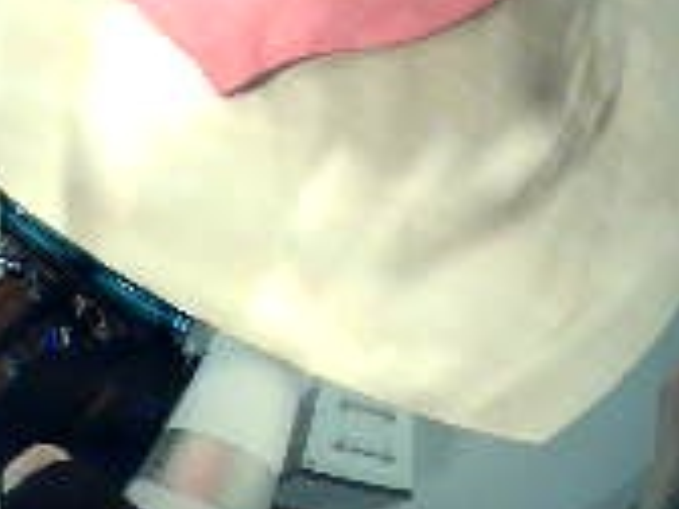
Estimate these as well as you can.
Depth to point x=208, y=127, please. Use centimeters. Around 14.6 cm.
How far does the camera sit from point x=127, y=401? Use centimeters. Around 46.4 cm.
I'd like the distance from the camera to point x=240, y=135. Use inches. Around 5.9 in.
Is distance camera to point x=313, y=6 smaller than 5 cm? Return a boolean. False
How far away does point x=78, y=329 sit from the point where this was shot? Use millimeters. Around 451 mm.
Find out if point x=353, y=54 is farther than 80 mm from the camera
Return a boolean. True
